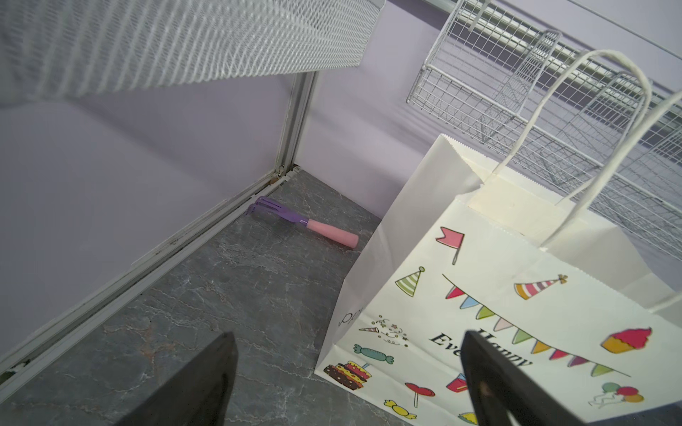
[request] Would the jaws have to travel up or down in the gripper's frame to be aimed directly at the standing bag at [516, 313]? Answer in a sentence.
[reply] The gripper should go down.
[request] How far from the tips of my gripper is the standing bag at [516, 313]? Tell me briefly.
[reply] Something like 14.5 centimetres.
